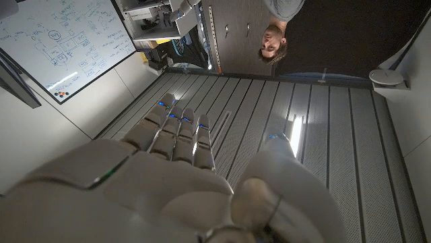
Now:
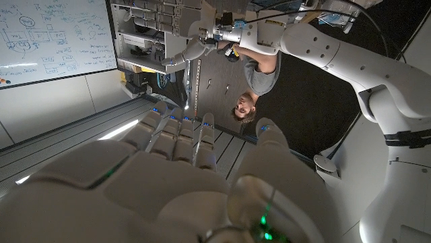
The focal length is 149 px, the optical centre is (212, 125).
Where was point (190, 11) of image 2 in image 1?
out of view
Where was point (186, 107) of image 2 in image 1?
[210, 67]
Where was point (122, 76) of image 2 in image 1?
[143, 56]
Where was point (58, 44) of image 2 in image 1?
[84, 46]
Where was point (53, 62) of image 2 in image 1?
[87, 64]
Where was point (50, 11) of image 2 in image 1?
[65, 16]
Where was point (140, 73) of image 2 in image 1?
[157, 47]
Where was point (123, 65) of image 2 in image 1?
[140, 44]
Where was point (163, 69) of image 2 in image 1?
[177, 33]
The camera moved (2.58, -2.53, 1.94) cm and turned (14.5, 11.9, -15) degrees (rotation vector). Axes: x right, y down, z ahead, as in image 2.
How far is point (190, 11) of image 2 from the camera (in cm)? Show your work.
In image 1: out of view, so can't triangulate
Estimated depth ~ 35.5 cm
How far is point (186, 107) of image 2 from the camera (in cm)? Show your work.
In image 1: (210, 67)
Lens distortion: small, but non-square pixels can throw off triangulation
Estimated depth ~ 249.9 cm
